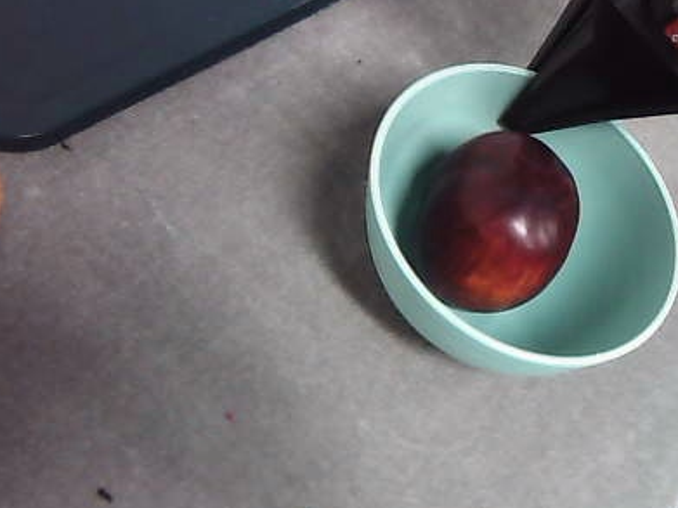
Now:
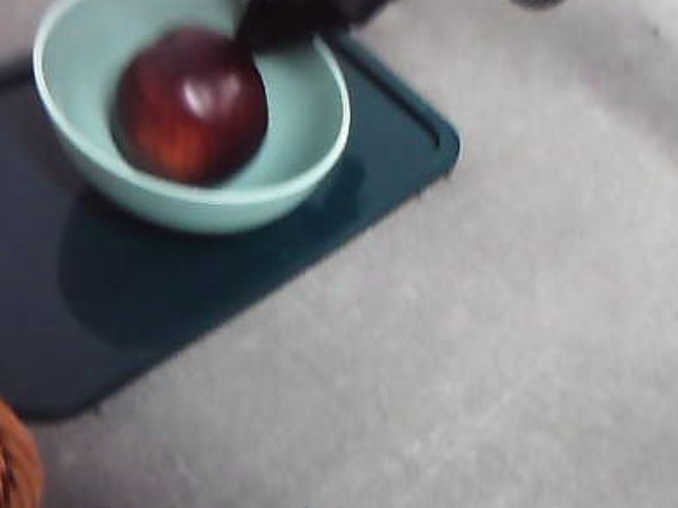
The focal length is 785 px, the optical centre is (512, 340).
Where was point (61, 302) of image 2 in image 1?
[24, 18]
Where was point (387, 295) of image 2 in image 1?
[390, 58]
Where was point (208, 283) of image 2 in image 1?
[190, 17]
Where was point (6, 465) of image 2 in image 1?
out of view
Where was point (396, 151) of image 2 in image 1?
out of view
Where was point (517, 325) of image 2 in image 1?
hidden
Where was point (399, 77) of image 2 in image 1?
out of view
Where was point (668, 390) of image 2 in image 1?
out of view
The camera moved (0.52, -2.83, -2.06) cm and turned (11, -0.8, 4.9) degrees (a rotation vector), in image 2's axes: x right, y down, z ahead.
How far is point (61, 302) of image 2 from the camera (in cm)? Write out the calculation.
Match in image 1: (24, 18)
Lens distortion: small
With the camera's turn undone = (24, 18) rotated by (-11, 0.8, -4.9) degrees = (46, 224)
Parallax in y = 224 - 302 = -78 px
Pixels from centre = 224 - 340 = -116 px
Depth = (focal length * move down - pixels from centre * move ahead) / parallax = (785 * (-2.83) - (-116) * (-2.06)) / (-78) = (-2221.55 - 238.96) / (-78) = -2460.51 / (-78) = 31.5 cm
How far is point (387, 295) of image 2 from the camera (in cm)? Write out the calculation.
Match in image 1: (390, 58)
Lens distortion: small
With the camera's turn undone = (390, 58) rotated by (-11, 0.8, -4.9) degrees = (390, 230)
Parallax in y = 230 - 295 = -65 px
Pixels from centre = 230 - 340 = -110 px
Depth = (focal length * move down - pixels from centre * move ahead) / parallax = (785 * (-2.83) - (-110) * (-2.06)) / (-65) = (-2221.55 - 226.6) / (-65) = -2448.15 / (-65) = 37.7 cm
